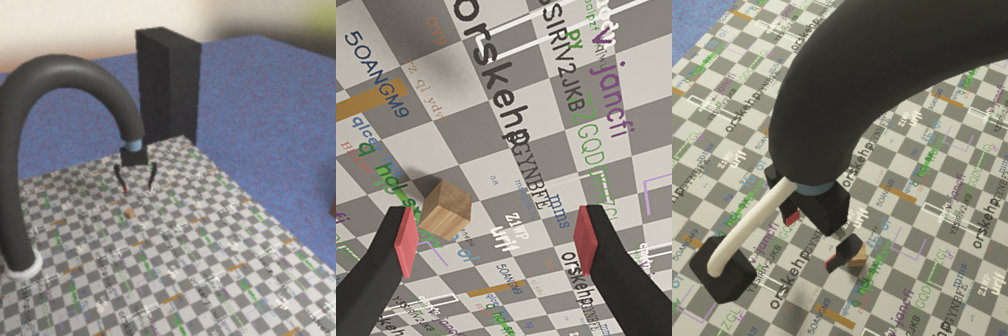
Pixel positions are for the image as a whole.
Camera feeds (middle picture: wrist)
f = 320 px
am i right that the cube at (446,210) is further from camera than the spot at pixel (564,32)
Yes or no?
Answer: yes
Give me the range from the camera to the spot at pixel (425,217). Give it in m.
Answer: 0.182
What distance separates the spot at pixel (583,307) from the camera, in m?
Answer: 0.293
Which of the spot at pixel (456,154) and the spot at pixel (470,293) is the camera farther from?
Answer: spot at pixel (470,293)
I'm wondering how far the spot at pixel (564,32) is from the cube at (446,210). Give it in m.
Answer: 0.109
